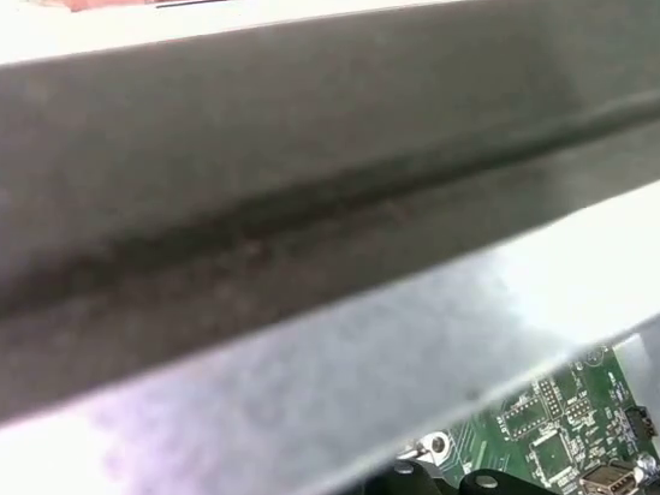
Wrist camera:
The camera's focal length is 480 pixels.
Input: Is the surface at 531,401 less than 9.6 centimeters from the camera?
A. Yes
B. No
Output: B. No
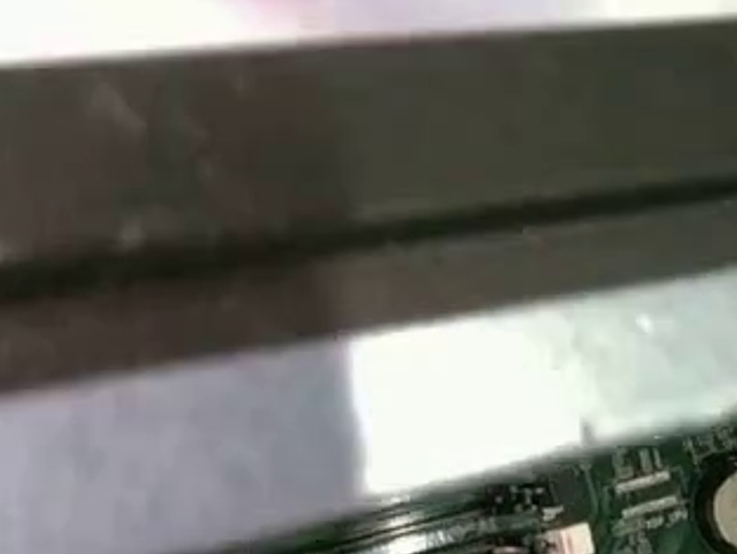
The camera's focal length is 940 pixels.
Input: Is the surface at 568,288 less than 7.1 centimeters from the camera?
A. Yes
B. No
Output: A. Yes
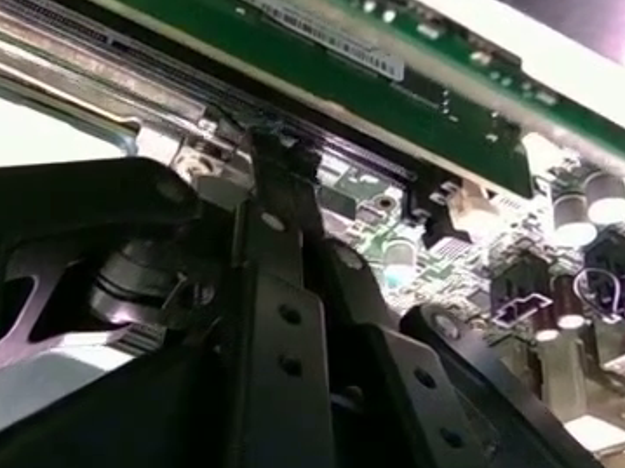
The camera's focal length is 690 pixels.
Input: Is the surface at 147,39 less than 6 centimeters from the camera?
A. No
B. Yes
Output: A. No
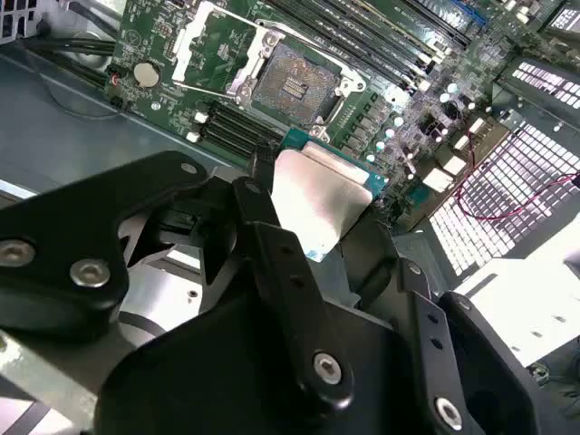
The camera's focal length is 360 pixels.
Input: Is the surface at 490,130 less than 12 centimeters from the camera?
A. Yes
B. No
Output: B. No
